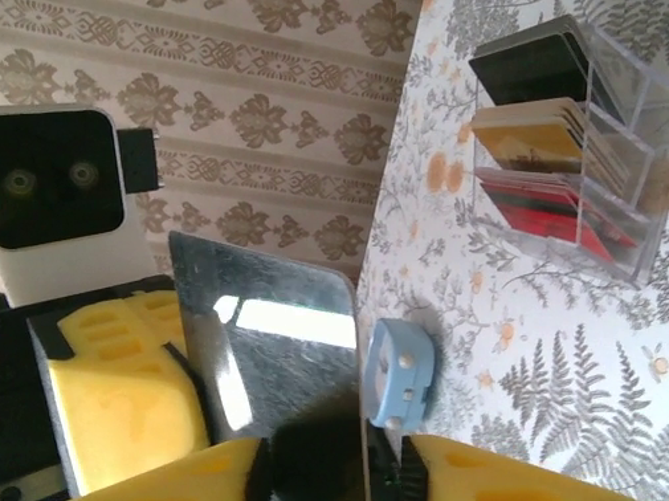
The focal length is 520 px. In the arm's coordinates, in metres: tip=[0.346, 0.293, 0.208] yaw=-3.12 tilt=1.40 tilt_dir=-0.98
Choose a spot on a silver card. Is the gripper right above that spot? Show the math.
Silver card: at (288, 330)
Going straight down, the gripper lands: right of the image
Gap right in the image ~ 0.022 m (measured parallel to the ground, though from here the point appears left of the landing spot)
Gap up in the image ~ 0.015 m
Image right, in the arm's axes = (cos(yaw), sin(yaw)) = (cos(-3.12), sin(-3.12)) = (-1.000, -0.022)
Image up, in the arm's axes = (-sin(yaw), cos(yaw)) = (0.022, -1.000)
Move = gap right * image right + gap up * image up = 0.022 * (-1.000, -0.022) + 0.015 * (0.022, -1.000) = (-0.022, -0.015) m
New position = tip + move = (0.346, 0.293) + (-0.022, -0.015) = (0.324, 0.278) m
Length of the move = sqrt((-0.022)**2 + (-0.015)**2) = 0.027 m
Lined up (within 0.02 m)? 0.027 >= 0.02, so no
